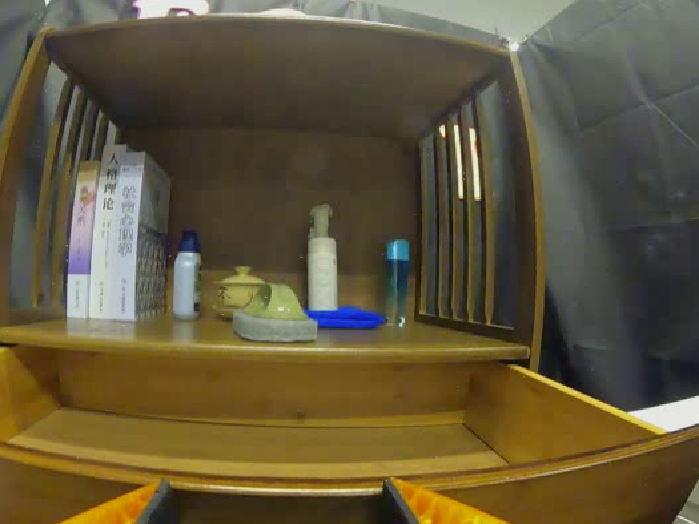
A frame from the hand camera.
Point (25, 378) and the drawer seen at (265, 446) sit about twenty-six centimetres from each other.
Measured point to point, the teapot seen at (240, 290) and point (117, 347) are twenty-four centimetres apart.
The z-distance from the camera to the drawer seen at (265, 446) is thirty-eight centimetres.
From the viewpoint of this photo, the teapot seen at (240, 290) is fifty-six centimetres away.
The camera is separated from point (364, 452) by thirty-eight centimetres.
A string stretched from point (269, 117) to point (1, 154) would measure forty-three centimetres.
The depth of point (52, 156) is forty-one centimetres.
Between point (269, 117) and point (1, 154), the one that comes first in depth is point (1, 154).
